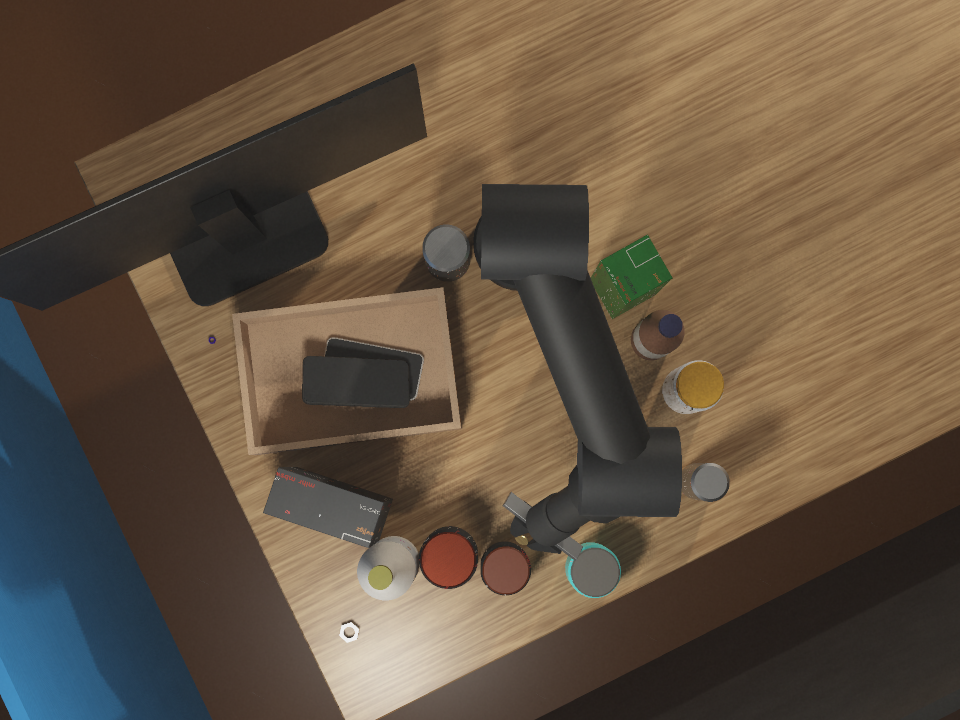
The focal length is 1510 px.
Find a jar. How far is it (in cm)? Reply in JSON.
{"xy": [693, 387], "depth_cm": 204.4}
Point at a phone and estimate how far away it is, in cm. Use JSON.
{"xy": [355, 382], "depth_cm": 215.2}
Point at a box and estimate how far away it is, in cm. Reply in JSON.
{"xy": [630, 276], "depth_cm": 200.0}
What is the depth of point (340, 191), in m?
2.216
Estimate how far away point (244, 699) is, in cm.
281.5
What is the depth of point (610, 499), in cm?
171.9
